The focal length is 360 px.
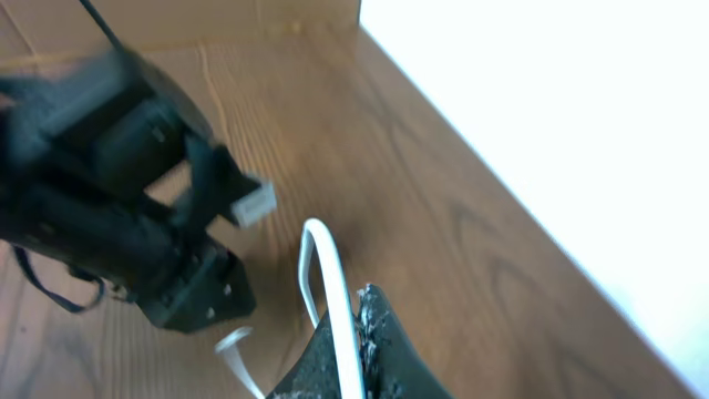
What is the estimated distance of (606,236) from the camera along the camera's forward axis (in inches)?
16.15

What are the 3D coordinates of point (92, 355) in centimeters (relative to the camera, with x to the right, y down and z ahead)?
(-25.0, 15.2, 34.4)

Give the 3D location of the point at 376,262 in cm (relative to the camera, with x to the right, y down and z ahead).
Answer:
(3.0, 7.7, 43.1)

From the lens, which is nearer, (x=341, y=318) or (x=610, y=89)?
(x=341, y=318)

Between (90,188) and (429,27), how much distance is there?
558mm

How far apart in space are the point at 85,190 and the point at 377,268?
11.94 inches

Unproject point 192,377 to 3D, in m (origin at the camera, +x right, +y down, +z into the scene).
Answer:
(-0.151, 0.171, 0.339)

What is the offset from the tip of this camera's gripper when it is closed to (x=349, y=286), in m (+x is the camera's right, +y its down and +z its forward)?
(-0.002, 0.066, 0.314)

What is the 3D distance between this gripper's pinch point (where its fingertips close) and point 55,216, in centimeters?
18.4

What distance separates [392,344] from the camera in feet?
0.223

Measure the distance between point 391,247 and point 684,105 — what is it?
310 mm

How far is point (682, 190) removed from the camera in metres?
0.330

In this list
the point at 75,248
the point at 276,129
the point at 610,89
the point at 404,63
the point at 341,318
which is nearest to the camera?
the point at 341,318

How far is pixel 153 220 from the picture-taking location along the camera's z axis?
0.795 ft

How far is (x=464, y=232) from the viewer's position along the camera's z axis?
1.541ft

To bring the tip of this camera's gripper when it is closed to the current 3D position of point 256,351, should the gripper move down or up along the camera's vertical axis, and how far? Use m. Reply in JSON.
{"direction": "down", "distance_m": 0.119}

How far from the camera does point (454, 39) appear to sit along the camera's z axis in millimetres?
548

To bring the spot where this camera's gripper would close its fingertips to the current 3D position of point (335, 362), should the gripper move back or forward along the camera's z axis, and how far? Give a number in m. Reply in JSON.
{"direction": "back", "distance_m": 0.030}

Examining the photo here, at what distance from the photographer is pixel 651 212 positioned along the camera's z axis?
0.359 meters

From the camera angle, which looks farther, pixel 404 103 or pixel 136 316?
pixel 404 103

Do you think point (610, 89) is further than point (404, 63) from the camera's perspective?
No

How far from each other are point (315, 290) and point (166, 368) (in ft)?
0.527

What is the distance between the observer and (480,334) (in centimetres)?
38.6

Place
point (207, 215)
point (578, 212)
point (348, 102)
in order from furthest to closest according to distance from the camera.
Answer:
point (348, 102) > point (578, 212) > point (207, 215)

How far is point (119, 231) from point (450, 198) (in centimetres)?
40.1

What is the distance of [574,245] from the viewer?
0.454 meters
